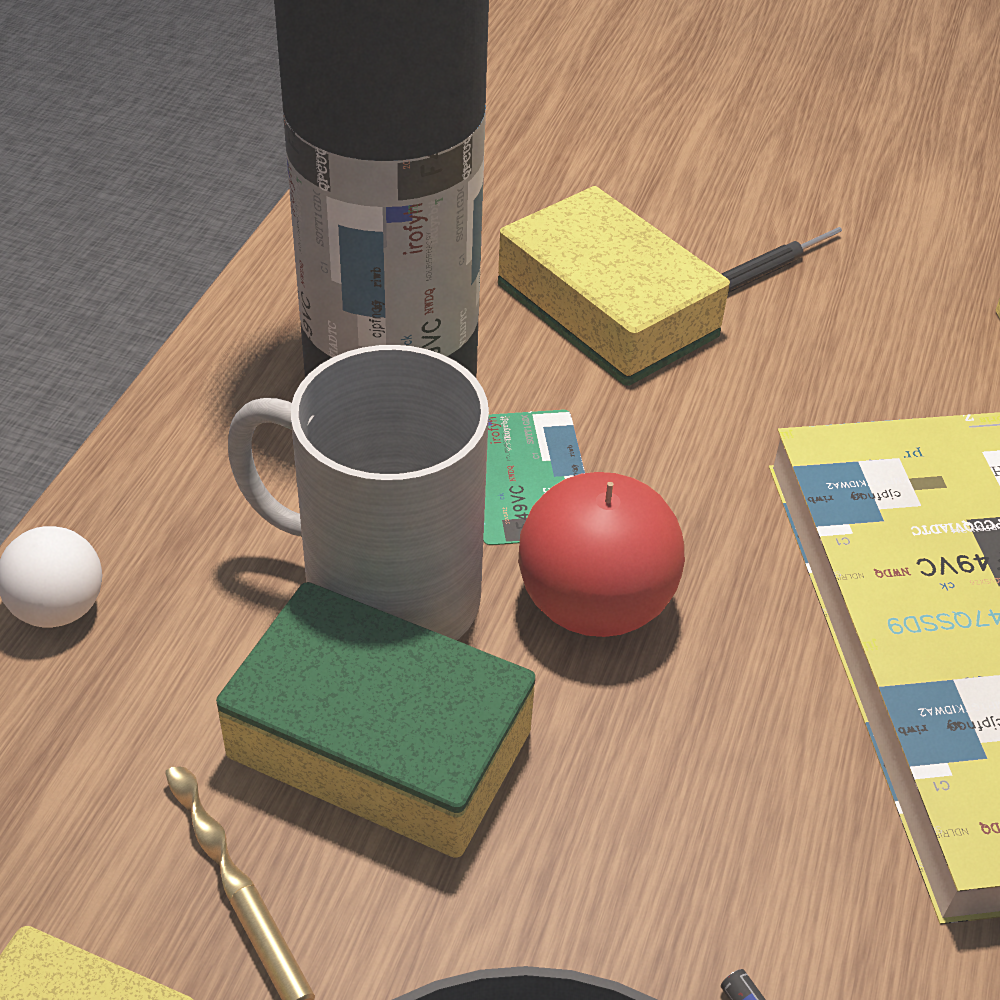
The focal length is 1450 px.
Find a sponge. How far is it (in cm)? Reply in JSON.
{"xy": [378, 716], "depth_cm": 55.0}
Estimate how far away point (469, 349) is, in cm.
70.8
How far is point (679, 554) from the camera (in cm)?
60.3
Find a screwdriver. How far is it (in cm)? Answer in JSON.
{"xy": [770, 261], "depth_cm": 80.3}
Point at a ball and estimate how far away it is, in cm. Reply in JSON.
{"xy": [49, 576], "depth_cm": 59.3}
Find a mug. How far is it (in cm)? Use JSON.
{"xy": [375, 518], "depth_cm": 55.1}
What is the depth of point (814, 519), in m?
0.646
